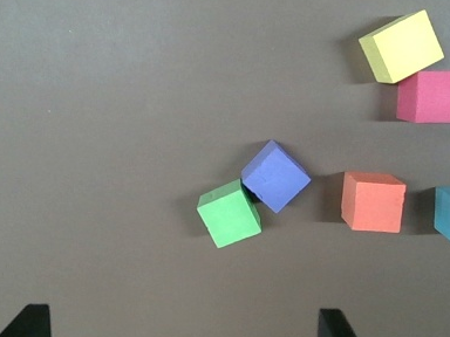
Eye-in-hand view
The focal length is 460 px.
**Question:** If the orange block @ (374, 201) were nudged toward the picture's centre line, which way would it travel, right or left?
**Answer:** left

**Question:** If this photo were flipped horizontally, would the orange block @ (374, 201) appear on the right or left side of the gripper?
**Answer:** left

